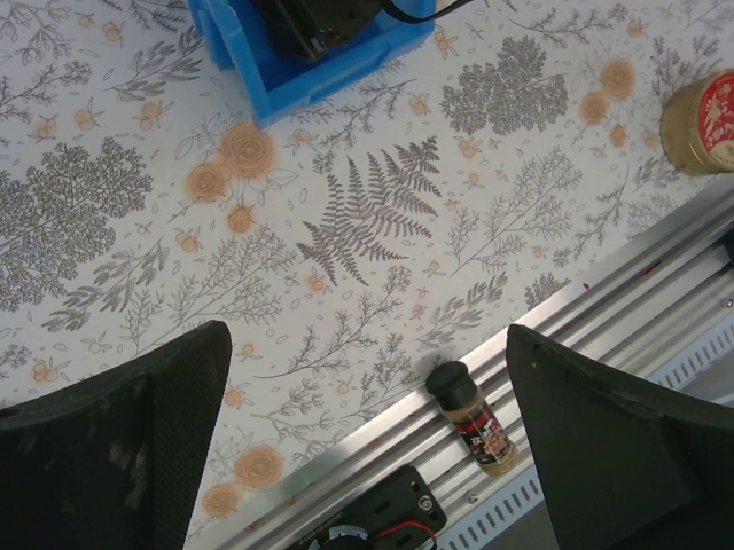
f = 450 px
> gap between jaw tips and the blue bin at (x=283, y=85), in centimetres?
approx. 23.1 centimetres
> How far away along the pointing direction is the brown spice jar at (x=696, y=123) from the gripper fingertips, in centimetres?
approx. 30.3 centimetres
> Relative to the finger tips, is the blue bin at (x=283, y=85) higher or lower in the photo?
higher
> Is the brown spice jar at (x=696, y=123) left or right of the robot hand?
right
